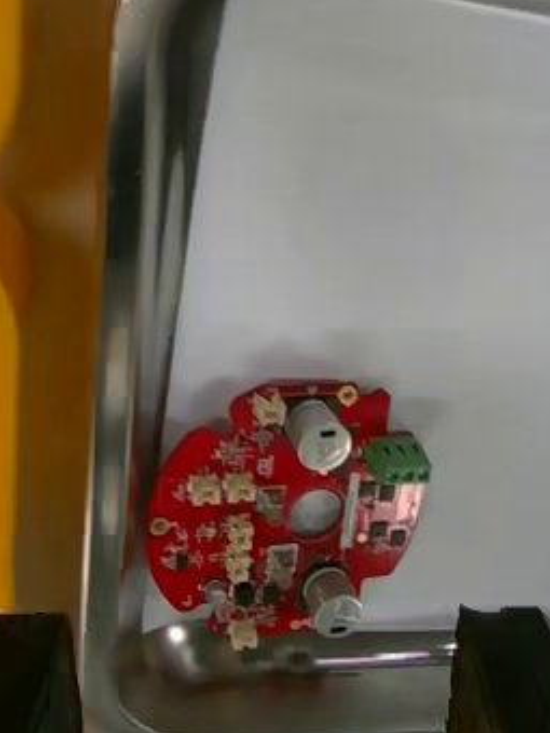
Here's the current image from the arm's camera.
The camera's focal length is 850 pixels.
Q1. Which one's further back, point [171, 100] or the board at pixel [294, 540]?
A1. board at pixel [294, 540]

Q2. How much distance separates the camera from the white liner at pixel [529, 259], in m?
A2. 0.262

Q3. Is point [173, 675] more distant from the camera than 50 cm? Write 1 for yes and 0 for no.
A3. 0

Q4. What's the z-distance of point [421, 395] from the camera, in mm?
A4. 276

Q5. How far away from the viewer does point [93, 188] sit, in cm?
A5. 23.1

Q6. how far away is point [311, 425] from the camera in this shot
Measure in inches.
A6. 9.8

